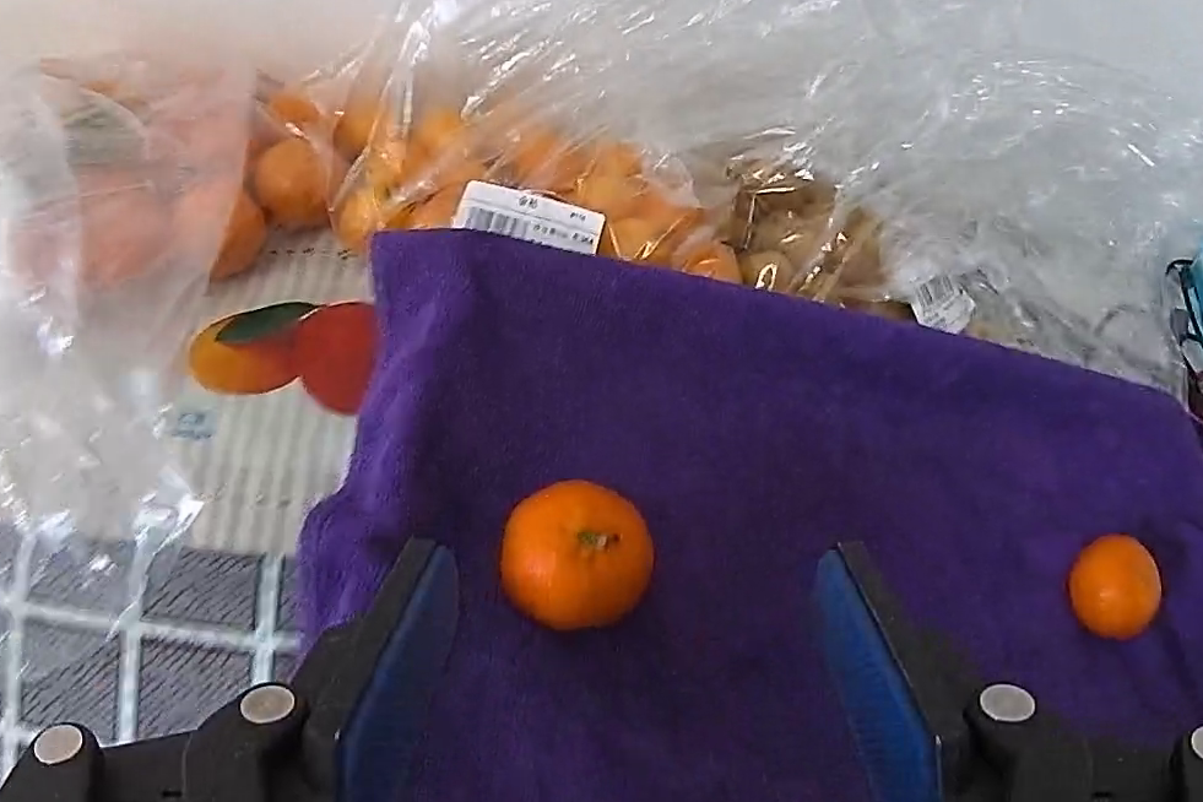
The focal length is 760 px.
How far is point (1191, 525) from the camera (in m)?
0.258
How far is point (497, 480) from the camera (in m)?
0.228
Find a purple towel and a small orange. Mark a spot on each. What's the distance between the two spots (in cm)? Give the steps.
Purple towel: pixel (659, 776), depth ≈ 18.7 cm
Small orange: pixel (576, 554), depth ≈ 19.2 cm
Gap across the image ≈ 6.8 cm
Depth gap = 19.2 - 18.7 = 0.5 cm
Total distance = √(gap across the image² + depth gap²) = √(6.8² + 0.5²) = 6.8 cm
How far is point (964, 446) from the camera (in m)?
0.287
